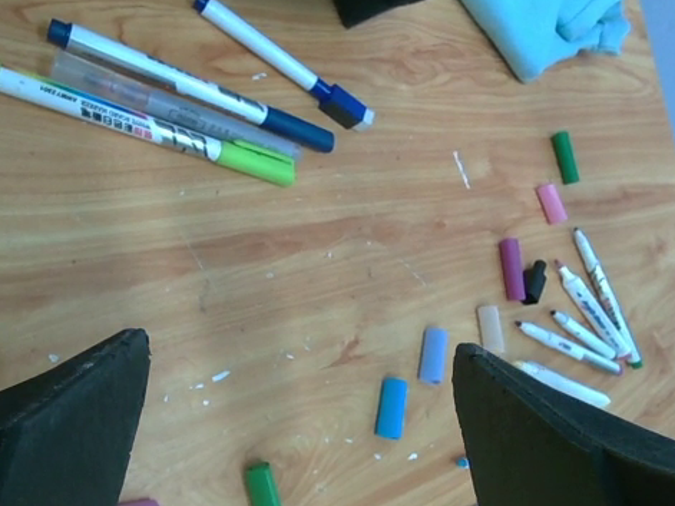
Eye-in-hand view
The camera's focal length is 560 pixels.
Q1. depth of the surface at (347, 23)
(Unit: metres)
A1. 0.334 metres.

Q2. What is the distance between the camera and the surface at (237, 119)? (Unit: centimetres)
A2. 26.4 centimetres.

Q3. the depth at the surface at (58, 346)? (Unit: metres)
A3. 0.204 metres.

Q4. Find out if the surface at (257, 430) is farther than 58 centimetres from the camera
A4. No.

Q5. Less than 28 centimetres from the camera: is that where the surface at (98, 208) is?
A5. Yes.

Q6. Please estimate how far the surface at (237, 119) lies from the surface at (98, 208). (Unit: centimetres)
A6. 7.8 centimetres.

